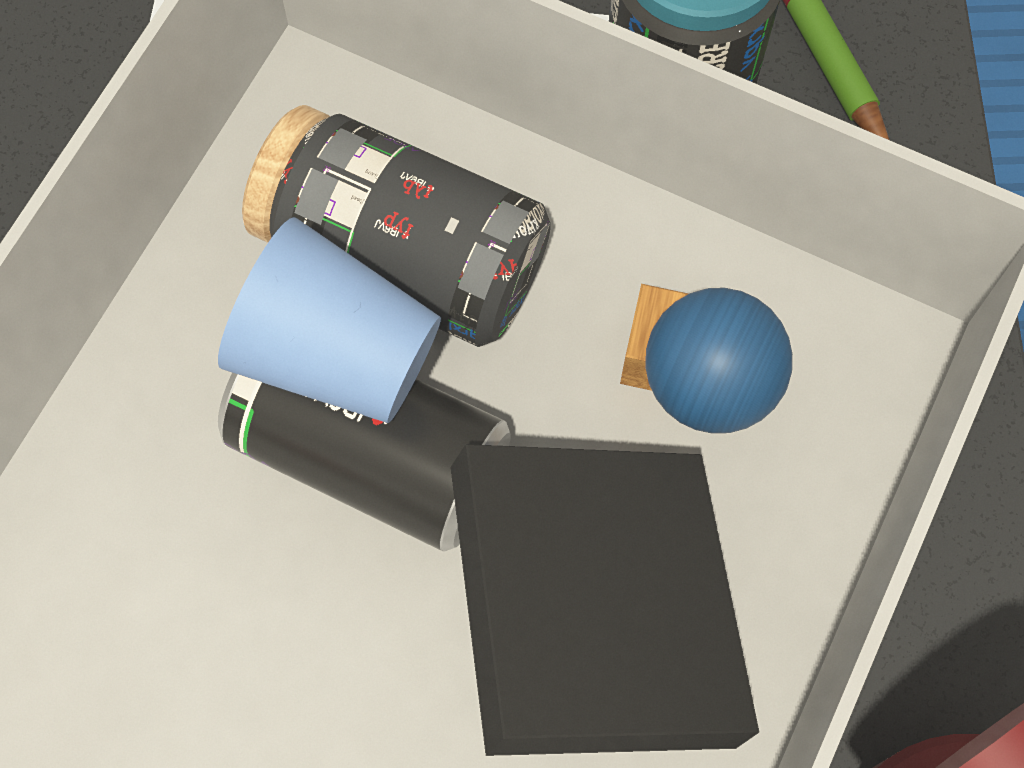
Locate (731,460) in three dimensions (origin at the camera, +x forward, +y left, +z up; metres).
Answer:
(0.767, -0.106, -0.037)

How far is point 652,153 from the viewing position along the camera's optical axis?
0.79 metres

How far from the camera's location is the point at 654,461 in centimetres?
70.3

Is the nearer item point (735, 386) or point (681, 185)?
point (735, 386)

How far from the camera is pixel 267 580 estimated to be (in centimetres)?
74.5

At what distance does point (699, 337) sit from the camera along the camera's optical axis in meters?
0.68

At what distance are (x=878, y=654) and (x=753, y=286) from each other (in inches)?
7.55

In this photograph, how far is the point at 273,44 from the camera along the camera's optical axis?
84.5 centimetres

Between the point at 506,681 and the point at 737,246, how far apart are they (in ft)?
0.94

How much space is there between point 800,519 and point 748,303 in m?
0.12

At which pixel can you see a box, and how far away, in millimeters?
(598, 602), 658 millimeters

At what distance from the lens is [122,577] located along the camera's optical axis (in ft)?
2.44

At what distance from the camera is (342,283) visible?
662mm

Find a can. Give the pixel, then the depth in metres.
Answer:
(364,450), 0.702 metres

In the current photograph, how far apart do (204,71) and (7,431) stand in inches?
7.81

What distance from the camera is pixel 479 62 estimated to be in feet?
2.60

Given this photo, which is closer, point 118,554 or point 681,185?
point 118,554

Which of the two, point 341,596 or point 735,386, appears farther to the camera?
point 341,596

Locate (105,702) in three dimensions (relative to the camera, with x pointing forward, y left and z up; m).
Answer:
(0.725, 0.186, -0.145)
